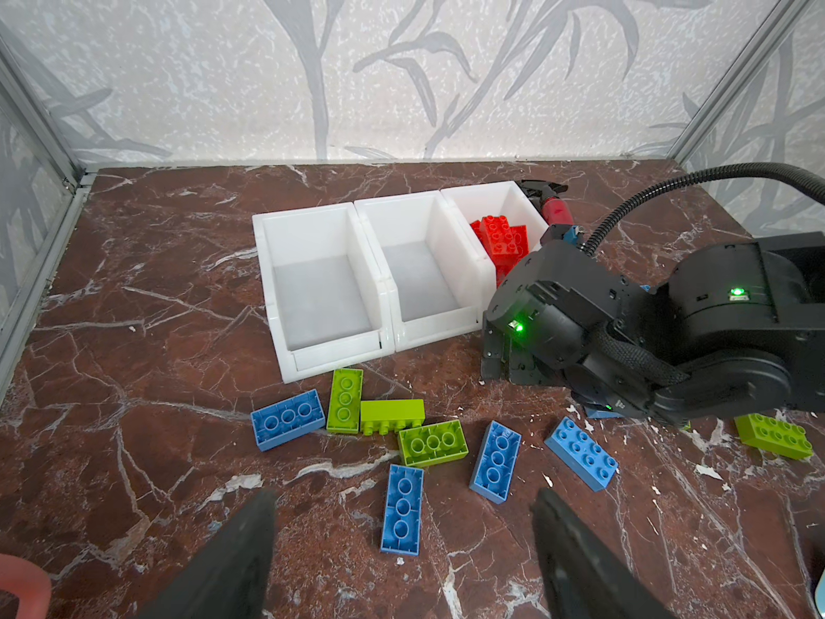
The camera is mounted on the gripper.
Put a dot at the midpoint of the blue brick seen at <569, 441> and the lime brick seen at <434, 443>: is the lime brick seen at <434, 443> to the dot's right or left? left
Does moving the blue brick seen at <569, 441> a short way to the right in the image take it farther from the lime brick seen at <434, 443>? yes
